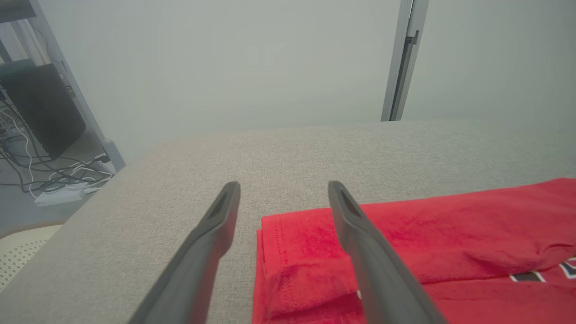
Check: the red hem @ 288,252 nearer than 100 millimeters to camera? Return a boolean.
False
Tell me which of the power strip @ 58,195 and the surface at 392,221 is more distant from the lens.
The power strip @ 58,195.
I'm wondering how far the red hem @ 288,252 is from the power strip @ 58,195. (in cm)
Around 126.6 centimeters.
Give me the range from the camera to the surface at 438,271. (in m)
Around 0.156 meters.
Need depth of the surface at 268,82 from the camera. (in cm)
Around 64.9 centimeters.
